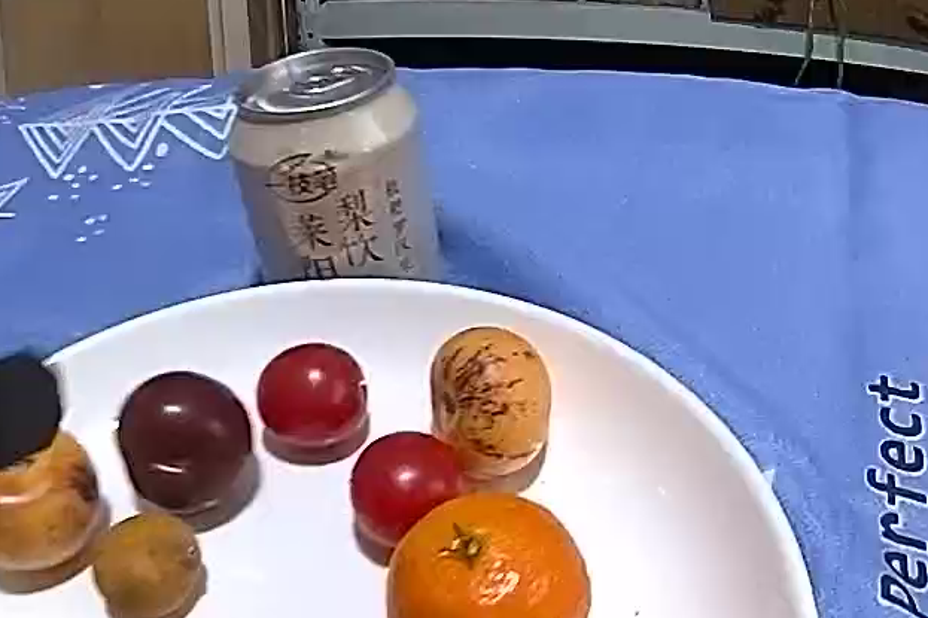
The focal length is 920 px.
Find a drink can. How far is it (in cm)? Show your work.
Position in the image: (334, 170)
Edge pixels: (239, 186), (423, 156)
Apparent span = √((423 - 239)² + (186 - 156)²) = 186 px
Actual span ≈ 6.0 cm
Depth = focal length · actual span / apparent span = 920 · 6.0 / 186 = 29.7 cm
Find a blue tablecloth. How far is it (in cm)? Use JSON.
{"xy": [848, 237], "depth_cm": 31.0}
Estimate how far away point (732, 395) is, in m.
0.262
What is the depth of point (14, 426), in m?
0.147
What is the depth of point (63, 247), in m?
0.412
